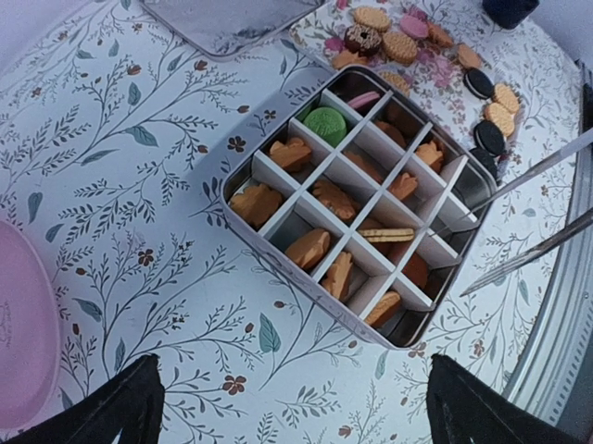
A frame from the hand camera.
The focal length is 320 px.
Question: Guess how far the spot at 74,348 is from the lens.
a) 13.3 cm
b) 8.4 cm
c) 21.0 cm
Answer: c

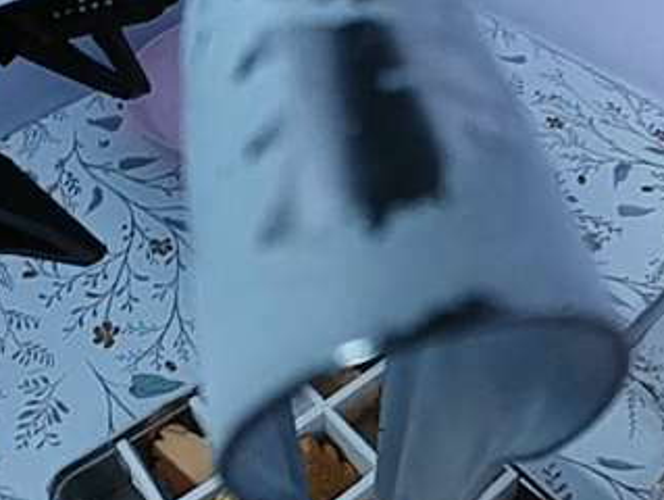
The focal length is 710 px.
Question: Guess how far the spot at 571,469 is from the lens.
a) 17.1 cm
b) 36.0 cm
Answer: b

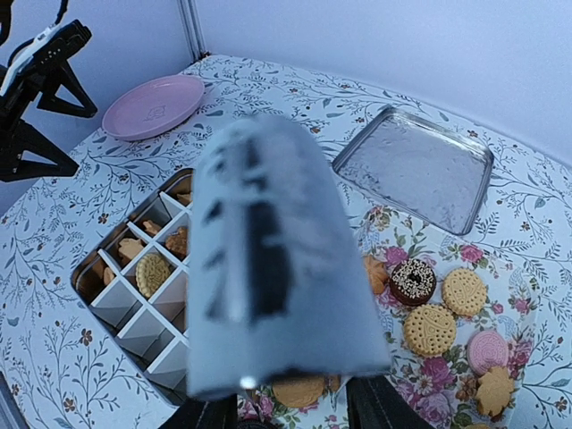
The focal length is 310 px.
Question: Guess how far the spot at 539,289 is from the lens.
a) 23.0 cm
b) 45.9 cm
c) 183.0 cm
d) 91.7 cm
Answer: a

